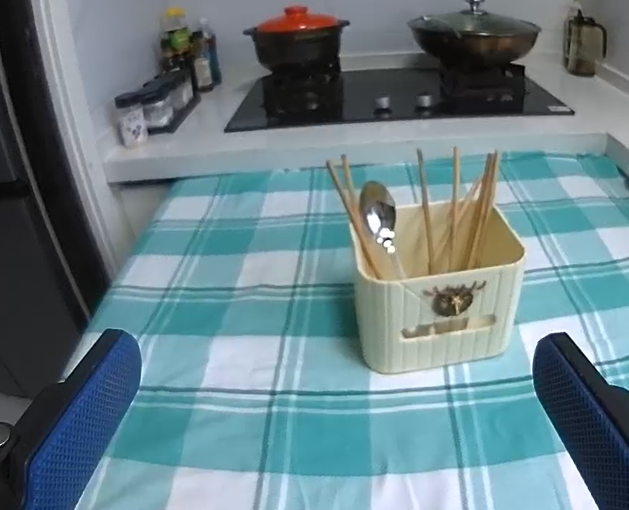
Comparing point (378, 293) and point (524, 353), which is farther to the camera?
point (524, 353)

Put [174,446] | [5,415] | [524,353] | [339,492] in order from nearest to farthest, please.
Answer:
[339,492]
[174,446]
[524,353]
[5,415]

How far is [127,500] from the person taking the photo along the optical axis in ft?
1.18

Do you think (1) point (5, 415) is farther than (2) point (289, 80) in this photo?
Yes

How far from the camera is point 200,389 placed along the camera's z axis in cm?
46.8

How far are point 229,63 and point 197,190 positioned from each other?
0.64 metres

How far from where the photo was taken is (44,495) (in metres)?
0.07

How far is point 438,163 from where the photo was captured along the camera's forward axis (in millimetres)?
821

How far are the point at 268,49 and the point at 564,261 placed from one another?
754 millimetres

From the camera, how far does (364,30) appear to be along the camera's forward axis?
1220mm

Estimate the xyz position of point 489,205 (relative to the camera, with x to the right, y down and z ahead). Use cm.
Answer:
(18.5, -5.0, 47.3)

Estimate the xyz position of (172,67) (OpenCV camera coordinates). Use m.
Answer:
(-0.375, -0.480, 1.118)

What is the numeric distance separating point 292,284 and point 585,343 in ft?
1.19

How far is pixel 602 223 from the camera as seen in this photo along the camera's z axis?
62.1 cm

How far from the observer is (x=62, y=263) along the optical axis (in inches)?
37.34

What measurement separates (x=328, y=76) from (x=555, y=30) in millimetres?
749

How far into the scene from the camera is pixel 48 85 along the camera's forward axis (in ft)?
2.34

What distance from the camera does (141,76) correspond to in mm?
1032

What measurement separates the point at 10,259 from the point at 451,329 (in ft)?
3.28

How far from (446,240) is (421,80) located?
75.7 cm

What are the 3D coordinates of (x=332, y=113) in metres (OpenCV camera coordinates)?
(0.037, -0.295, 0.954)

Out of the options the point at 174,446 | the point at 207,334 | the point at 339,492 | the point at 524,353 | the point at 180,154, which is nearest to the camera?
the point at 339,492

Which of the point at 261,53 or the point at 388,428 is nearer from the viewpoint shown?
the point at 388,428
